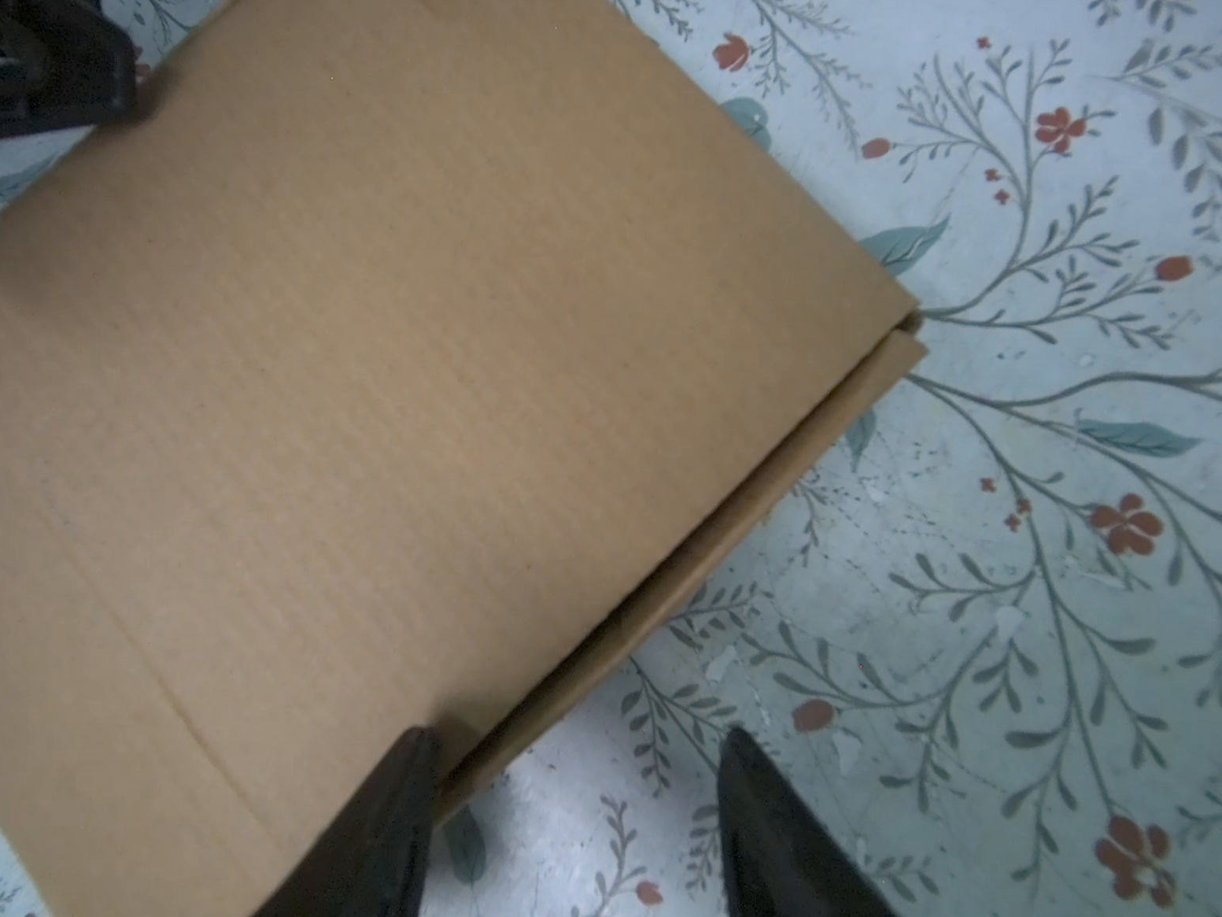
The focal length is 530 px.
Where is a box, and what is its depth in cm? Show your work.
Location: (356, 396)
Opposite edges: (82, 144), (568, 706)
Apparent span = √((568 − 82)² + (706 − 144)²) = 743 px
Real span ≈ 15.4 cm
Depth = focal length × real span ÷ apparent span = 530 × 15.4 ÷ 743 = 11.0 cm
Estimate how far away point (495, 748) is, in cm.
9.8
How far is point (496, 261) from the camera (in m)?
0.109
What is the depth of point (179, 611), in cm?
10.2
